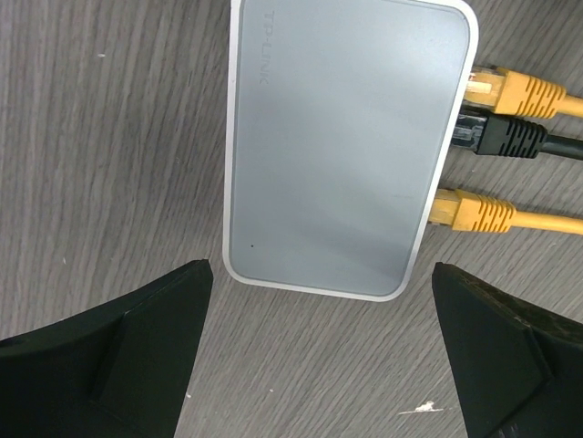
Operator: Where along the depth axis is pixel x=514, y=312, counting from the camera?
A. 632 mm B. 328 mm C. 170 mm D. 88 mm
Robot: D.
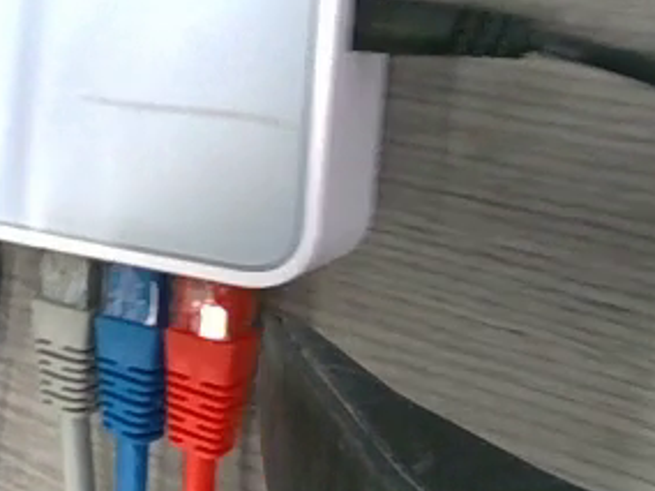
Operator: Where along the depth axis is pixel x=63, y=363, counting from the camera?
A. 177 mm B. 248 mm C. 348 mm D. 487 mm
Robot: A.
